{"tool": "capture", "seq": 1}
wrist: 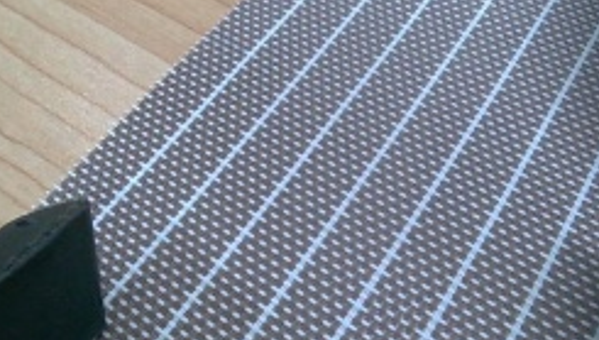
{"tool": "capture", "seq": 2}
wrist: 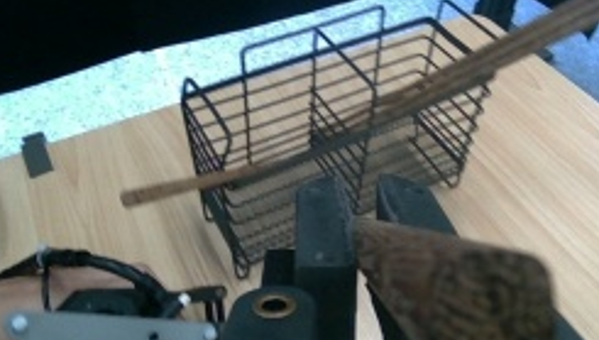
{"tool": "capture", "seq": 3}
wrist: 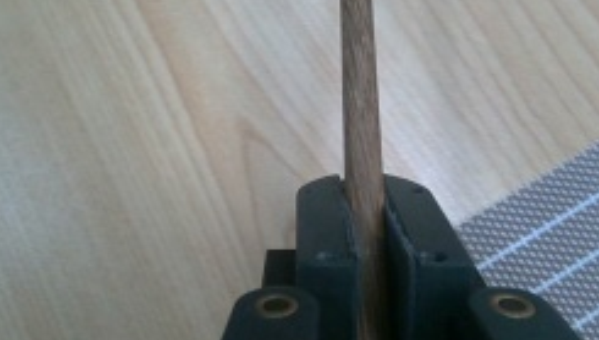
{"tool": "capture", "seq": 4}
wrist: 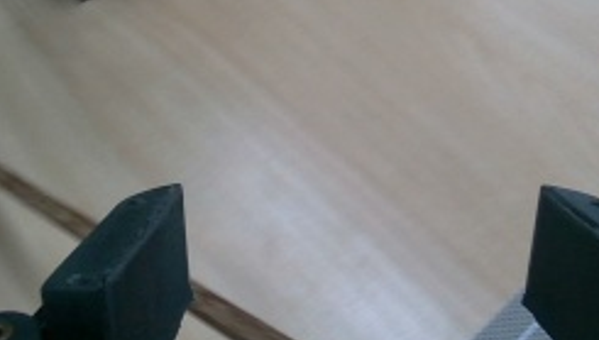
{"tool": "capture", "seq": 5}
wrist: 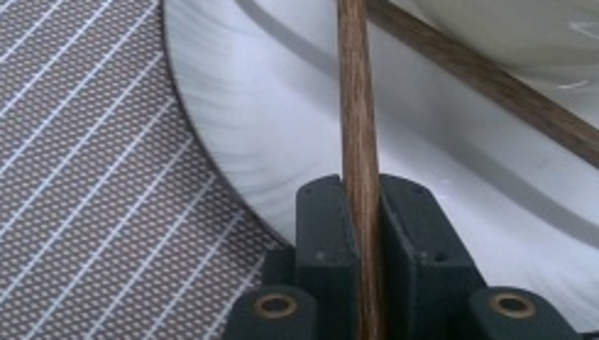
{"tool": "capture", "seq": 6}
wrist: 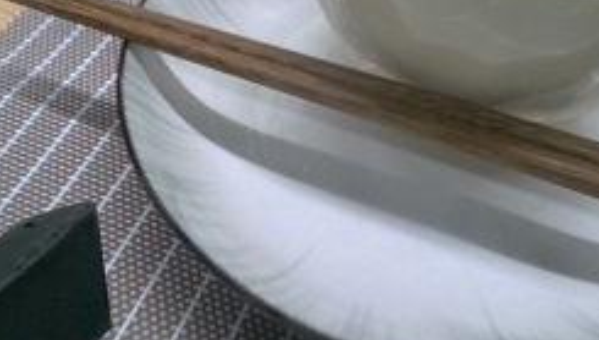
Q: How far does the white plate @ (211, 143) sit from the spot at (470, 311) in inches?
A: 3.2 inches
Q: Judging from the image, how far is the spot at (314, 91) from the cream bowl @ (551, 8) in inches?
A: 2.2 inches
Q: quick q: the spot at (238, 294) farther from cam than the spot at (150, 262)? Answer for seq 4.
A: yes
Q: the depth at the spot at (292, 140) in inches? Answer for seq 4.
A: 9.9 inches
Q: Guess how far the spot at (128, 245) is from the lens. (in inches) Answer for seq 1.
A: 4.0 inches
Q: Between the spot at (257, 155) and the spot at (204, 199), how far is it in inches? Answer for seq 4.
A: 1.3 inches
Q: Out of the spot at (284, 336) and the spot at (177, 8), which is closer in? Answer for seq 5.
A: the spot at (284, 336)
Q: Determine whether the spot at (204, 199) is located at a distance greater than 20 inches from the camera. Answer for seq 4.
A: no
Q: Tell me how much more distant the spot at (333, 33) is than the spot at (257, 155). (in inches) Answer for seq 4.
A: 1.7 inches
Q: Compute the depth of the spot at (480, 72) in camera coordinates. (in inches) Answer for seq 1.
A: 4.7 inches
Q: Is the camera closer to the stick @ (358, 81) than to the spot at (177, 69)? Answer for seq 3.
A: yes
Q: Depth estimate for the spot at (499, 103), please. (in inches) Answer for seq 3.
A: 6.0 inches
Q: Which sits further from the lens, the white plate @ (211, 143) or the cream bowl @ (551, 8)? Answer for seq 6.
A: the white plate
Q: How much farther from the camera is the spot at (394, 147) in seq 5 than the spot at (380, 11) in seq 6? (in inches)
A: 1.4 inches
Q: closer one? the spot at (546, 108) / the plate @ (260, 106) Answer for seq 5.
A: the spot at (546, 108)
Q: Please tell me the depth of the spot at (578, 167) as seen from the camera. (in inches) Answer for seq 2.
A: 18.9 inches
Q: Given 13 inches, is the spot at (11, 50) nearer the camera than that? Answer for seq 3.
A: yes
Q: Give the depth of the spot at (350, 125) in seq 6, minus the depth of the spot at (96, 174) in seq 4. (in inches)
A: -3.3 inches
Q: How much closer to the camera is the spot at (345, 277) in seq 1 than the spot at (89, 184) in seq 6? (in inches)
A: 2.3 inches
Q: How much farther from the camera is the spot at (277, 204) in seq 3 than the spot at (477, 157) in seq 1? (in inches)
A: 1.4 inches
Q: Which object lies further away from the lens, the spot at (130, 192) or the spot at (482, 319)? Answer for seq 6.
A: the spot at (130, 192)
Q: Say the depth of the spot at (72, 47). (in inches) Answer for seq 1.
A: 5.0 inches
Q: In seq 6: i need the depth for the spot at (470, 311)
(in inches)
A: 4.9 inches
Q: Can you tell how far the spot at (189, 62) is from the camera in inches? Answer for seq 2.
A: 63.5 inches
